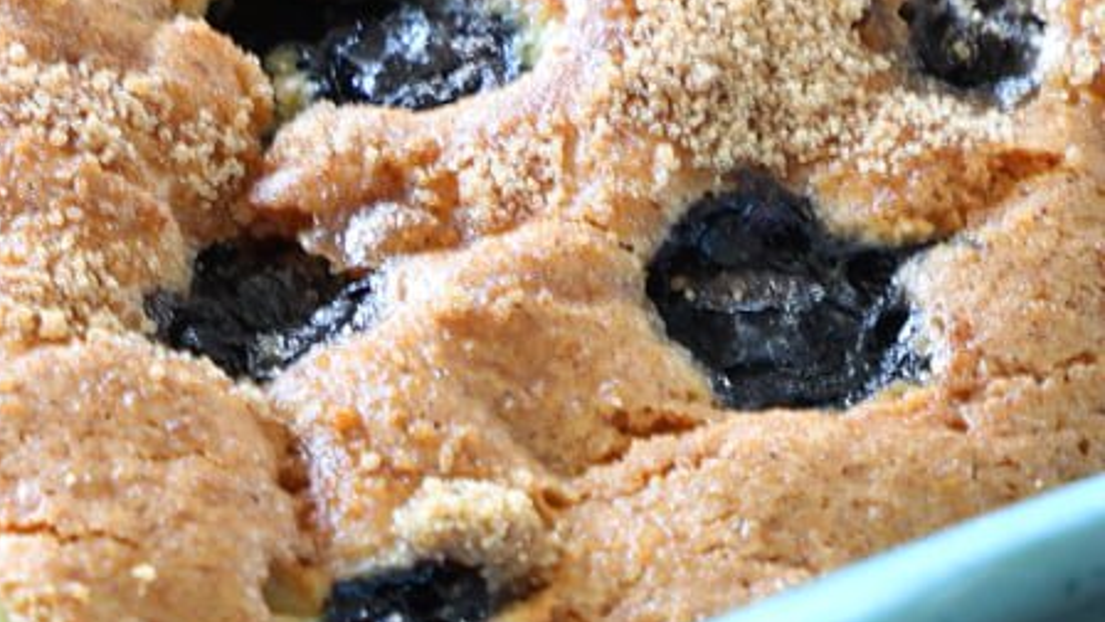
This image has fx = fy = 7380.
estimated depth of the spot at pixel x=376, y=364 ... 43 centimetres
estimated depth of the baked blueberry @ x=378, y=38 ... 46 centimetres
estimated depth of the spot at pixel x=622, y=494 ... 42 centimetres
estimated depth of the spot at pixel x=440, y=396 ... 42 centimetres
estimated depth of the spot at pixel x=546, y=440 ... 43 centimetres
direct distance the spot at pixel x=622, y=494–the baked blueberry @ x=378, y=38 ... 5 centimetres
